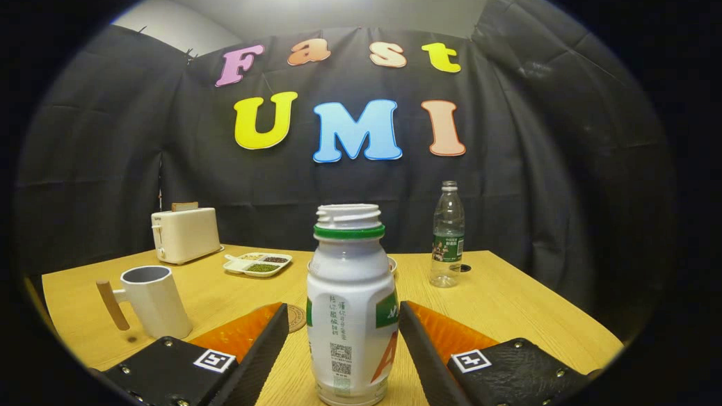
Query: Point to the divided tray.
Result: (257, 263)
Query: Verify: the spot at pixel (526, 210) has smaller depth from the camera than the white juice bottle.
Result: No
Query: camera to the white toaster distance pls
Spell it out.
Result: Twenty-two inches
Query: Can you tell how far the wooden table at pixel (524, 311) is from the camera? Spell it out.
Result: Ten inches
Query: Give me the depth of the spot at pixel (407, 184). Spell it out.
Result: Thirty-four inches
